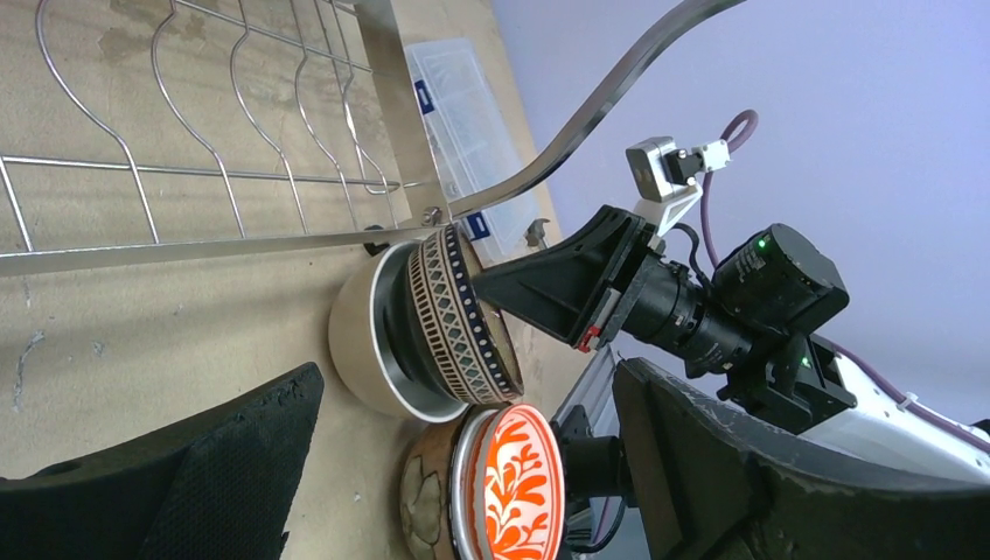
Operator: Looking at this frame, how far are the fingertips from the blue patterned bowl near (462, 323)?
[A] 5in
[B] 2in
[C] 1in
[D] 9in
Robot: A
